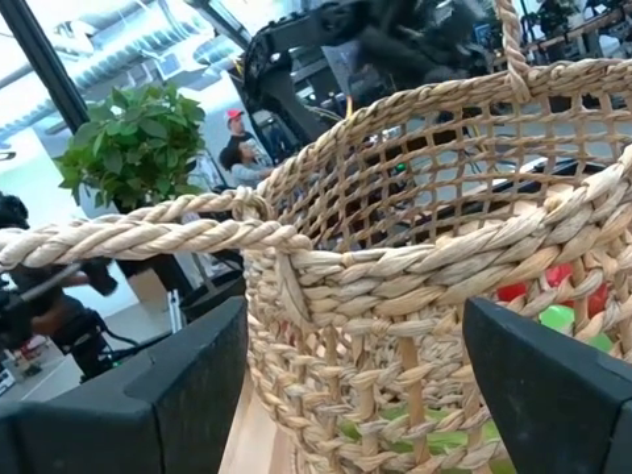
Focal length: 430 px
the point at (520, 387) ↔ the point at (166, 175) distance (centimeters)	62.0
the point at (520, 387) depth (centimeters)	8.1
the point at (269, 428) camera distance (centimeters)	45.8
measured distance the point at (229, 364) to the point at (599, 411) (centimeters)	6.5
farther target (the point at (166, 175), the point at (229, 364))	point at (166, 175)
